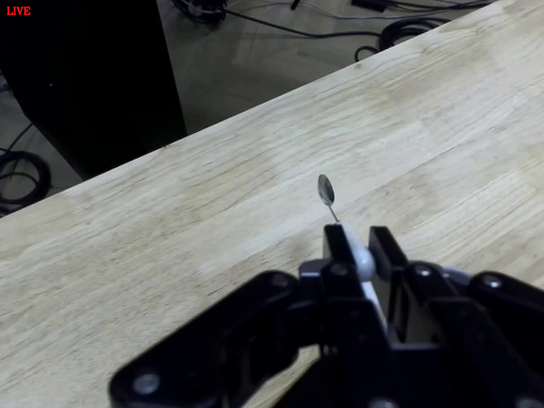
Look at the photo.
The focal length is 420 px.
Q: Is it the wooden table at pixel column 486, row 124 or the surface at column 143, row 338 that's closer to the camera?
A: surface at column 143, row 338
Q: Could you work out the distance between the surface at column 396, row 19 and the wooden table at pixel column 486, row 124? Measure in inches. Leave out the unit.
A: 42.6
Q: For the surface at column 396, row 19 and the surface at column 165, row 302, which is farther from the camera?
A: surface at column 396, row 19
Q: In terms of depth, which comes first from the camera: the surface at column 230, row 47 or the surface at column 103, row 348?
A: surface at column 103, row 348
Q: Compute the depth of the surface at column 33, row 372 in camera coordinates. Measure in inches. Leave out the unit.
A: 13.3
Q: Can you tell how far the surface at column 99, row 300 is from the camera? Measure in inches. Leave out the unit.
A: 14.1
